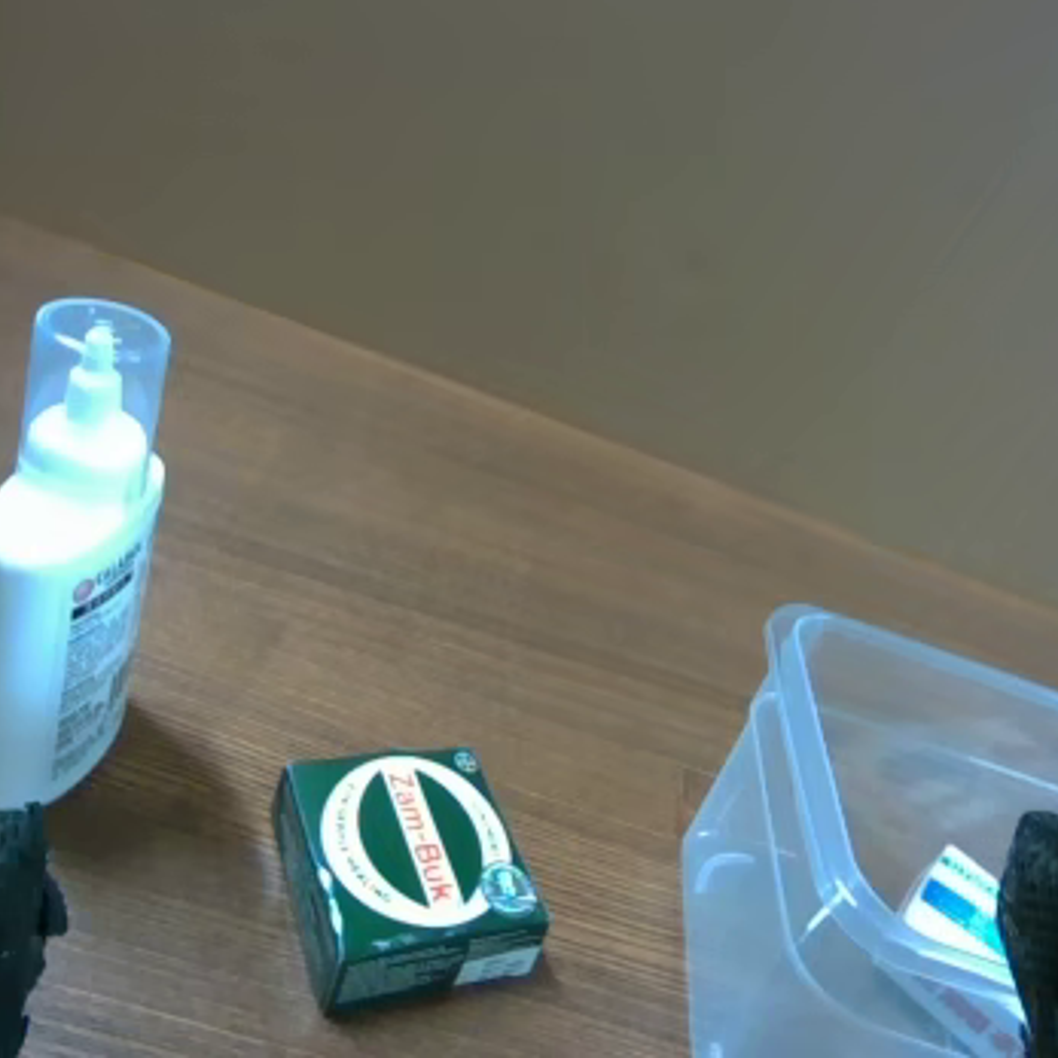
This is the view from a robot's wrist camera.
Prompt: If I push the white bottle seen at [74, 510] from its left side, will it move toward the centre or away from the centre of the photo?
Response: toward the centre

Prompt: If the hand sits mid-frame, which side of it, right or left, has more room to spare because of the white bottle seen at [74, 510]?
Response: right

